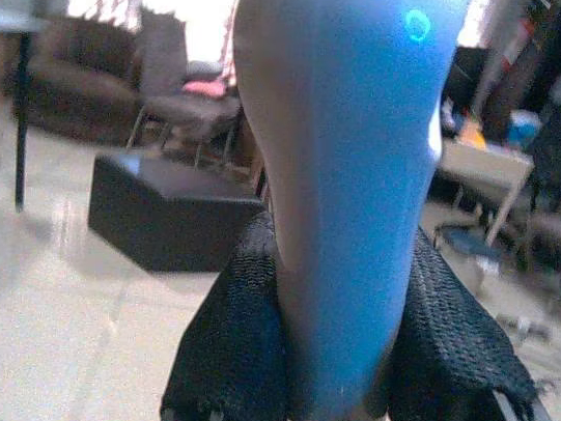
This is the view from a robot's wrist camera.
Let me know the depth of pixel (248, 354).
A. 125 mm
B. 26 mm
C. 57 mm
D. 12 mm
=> C
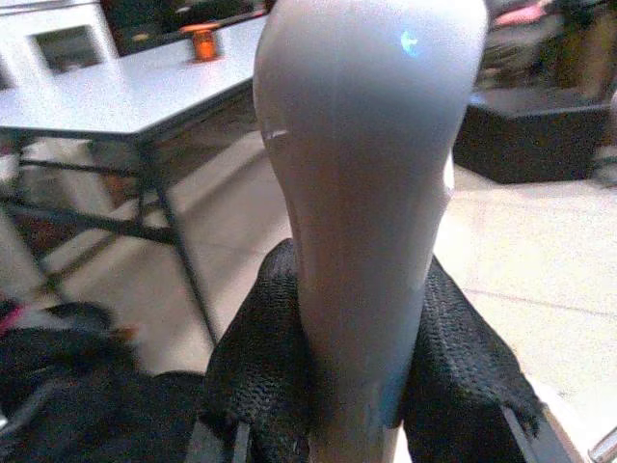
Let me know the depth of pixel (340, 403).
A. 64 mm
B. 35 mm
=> A
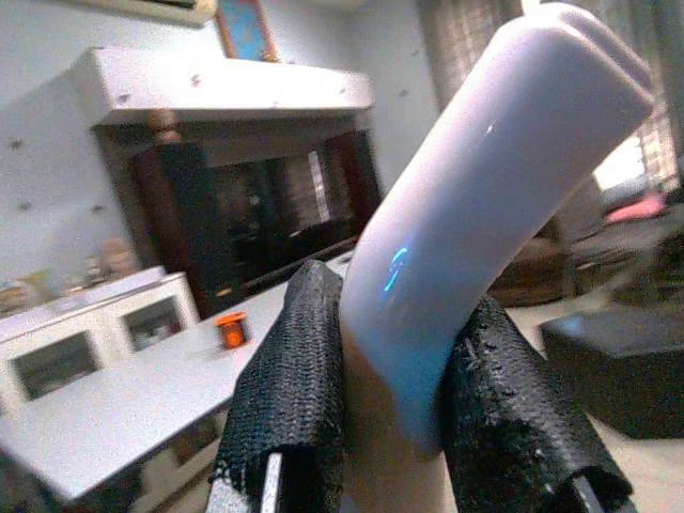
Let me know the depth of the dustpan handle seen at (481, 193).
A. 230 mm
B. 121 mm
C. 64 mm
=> C
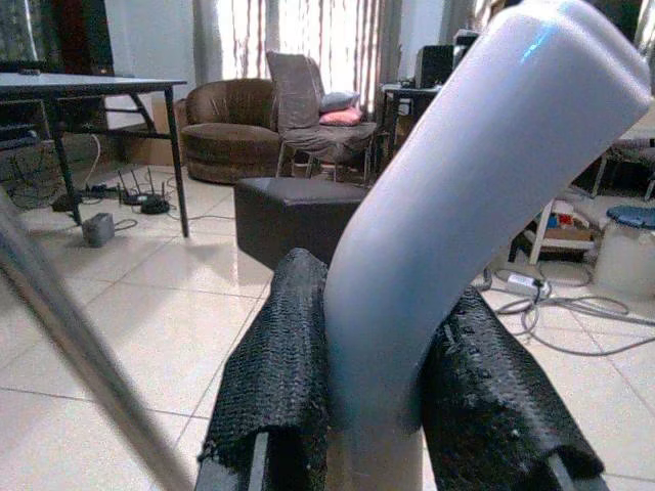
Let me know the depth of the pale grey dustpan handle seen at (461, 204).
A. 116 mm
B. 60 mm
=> B
